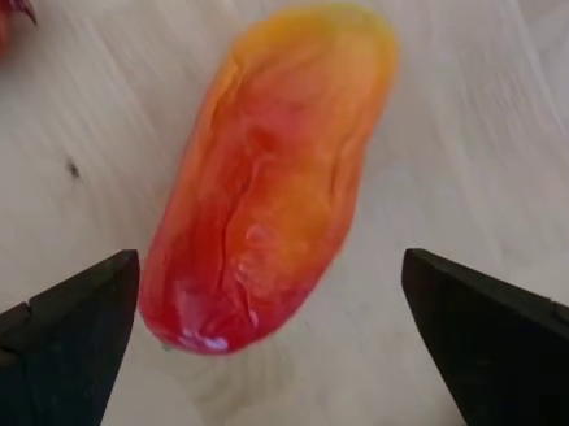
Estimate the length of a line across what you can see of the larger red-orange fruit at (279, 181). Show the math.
True span: about 5.7 cm
Endpoints: (187, 148), (353, 208)
Span in pixels = sqrt((353 - 187)^2 + (208 - 148)^2) = 177 px
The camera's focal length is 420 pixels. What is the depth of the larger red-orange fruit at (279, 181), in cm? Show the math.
Distance = focal length * true span / span in pixels = 420 * 5.7 / 177 = 13.5 cm
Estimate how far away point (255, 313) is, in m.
0.134
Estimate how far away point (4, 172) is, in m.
0.160
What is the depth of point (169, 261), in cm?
13.2
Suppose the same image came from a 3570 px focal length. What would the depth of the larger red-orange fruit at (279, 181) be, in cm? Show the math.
Distance = focal length * true span / span in pixels = 3570 * 5.7 / 177 = 115.0 cm
